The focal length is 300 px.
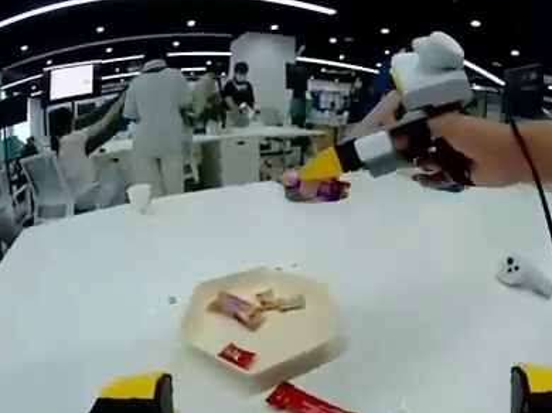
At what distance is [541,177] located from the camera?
0.624ft

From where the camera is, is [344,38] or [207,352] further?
[344,38]

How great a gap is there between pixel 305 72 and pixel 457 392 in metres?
4.02

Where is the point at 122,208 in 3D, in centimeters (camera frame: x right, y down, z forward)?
(-49.9, -0.4, 87.9)

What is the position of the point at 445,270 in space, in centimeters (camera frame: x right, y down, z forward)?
(32.4, 12.2, 50.4)

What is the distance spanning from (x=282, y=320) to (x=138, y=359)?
21.0cm

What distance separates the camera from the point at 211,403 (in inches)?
10.55

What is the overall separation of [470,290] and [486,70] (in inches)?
237.67

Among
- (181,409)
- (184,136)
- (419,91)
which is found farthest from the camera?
(184,136)

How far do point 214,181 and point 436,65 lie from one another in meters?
2.85

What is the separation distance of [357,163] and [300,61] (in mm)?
6366

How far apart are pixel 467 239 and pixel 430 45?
1.931 feet

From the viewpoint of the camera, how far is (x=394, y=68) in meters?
0.25

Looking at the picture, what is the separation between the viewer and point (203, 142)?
8.968 ft

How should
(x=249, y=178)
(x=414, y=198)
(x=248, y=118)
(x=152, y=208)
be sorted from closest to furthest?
(x=152, y=208), (x=414, y=198), (x=249, y=178), (x=248, y=118)

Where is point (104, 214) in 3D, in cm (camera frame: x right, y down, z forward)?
(-55.1, 1.1, 84.2)

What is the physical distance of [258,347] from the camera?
0.35m

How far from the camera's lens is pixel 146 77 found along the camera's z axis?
1903mm

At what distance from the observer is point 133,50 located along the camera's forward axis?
530.0cm

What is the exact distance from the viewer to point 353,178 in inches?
46.37

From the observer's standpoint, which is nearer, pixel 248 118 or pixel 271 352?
pixel 271 352

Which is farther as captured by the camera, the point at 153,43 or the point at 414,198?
the point at 153,43

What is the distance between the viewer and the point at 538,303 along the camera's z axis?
0.37 meters
